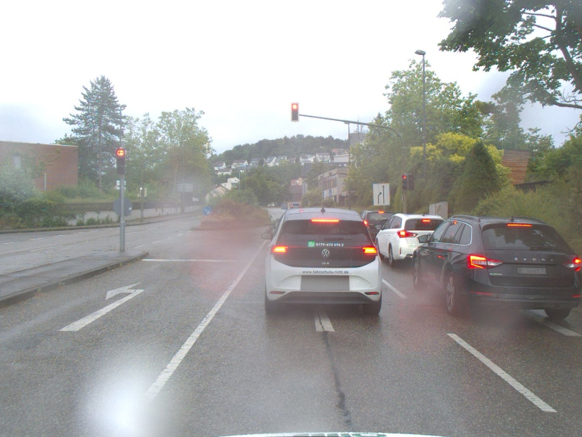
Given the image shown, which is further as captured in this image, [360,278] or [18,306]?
[18,306]

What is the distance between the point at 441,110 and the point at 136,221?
103 feet

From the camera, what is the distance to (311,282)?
27.2 feet

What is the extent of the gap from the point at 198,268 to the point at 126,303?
535cm

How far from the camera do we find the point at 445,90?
58.9m

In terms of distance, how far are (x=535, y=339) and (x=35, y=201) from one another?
140 feet

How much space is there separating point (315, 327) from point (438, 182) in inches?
997

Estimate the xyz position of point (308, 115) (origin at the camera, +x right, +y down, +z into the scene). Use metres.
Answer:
(0.95, -5.32, 31.96)

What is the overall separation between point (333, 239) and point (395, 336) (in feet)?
5.06

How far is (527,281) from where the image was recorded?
26.0 feet

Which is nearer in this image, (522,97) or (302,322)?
(302,322)

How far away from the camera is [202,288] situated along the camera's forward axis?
11.6 meters

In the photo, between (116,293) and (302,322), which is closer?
(302,322)

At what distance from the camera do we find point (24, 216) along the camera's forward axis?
143 feet

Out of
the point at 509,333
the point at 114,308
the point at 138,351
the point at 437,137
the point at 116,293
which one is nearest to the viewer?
the point at 138,351

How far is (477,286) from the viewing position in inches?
318

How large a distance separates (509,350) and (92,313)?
5998mm

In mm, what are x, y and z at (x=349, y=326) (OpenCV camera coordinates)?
(807, 1426, 8125)

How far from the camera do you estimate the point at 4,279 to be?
1167 cm

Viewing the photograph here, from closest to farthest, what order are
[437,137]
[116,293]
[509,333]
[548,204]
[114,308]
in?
[509,333] → [114,308] → [116,293] → [548,204] → [437,137]

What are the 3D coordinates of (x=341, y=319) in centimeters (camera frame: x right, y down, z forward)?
(71, 136, 831)

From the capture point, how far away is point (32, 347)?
673 centimetres

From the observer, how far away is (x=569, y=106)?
618 inches
